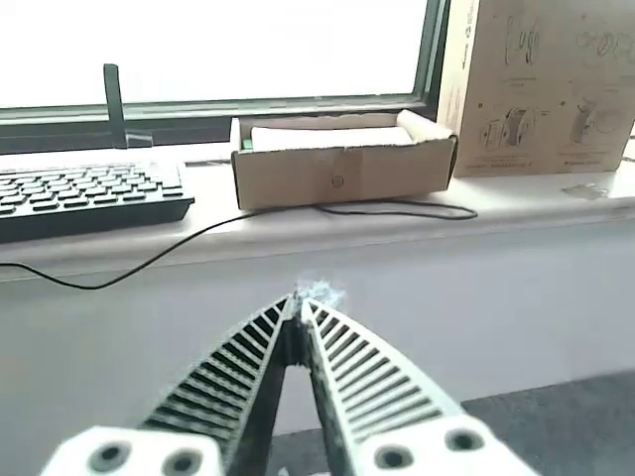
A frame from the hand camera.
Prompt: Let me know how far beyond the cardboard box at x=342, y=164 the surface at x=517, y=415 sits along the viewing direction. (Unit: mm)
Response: 153

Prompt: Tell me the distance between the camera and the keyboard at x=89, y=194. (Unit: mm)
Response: 343

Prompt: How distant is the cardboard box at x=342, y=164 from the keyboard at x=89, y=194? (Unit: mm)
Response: 197

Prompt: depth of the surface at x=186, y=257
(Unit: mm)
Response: 351

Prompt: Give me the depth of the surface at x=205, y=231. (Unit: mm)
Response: 346

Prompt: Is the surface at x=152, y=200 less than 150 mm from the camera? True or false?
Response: False

